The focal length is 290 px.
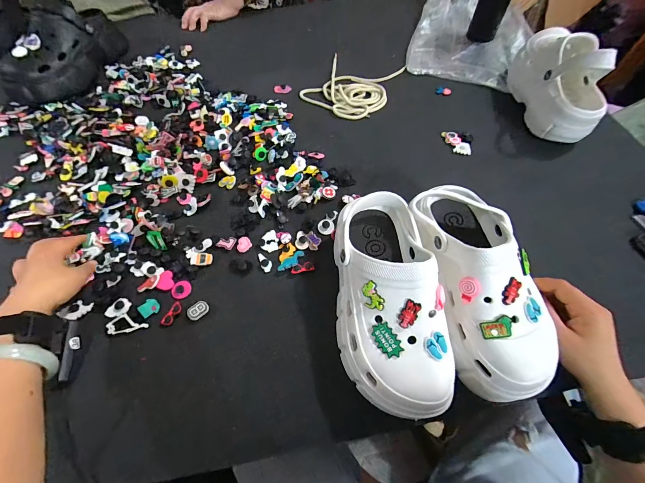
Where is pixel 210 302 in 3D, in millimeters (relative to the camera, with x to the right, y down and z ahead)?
(-152, 82, 395)

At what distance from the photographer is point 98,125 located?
545 mm

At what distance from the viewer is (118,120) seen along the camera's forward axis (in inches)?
21.99

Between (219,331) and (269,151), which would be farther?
(269,151)

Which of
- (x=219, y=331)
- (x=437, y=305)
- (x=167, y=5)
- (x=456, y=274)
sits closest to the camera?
(x=437, y=305)

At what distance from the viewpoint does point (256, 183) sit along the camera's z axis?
478 millimetres

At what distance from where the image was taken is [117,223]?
0.437m

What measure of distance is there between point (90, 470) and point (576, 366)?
52.3 centimetres

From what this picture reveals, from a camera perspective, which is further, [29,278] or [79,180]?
[79,180]

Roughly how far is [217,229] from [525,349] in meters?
0.410

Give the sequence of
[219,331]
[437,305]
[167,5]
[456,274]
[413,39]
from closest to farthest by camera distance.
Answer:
[437,305]
[456,274]
[219,331]
[413,39]
[167,5]

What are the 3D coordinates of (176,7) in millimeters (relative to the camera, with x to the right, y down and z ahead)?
(-443, -709, 884)

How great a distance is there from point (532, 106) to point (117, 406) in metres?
0.771

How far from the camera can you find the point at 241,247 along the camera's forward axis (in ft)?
1.403

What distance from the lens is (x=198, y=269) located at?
41.7 cm

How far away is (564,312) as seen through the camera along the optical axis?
0.330 m

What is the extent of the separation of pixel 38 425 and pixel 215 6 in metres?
0.906

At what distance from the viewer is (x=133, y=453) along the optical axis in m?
0.316

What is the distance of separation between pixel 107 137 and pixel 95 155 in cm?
3.9

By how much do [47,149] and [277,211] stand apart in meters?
0.446

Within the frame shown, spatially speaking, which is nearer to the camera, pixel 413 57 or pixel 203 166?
pixel 203 166

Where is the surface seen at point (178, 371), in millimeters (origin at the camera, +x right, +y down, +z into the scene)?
(-178, 161, 361)

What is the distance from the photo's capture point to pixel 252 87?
62.2cm
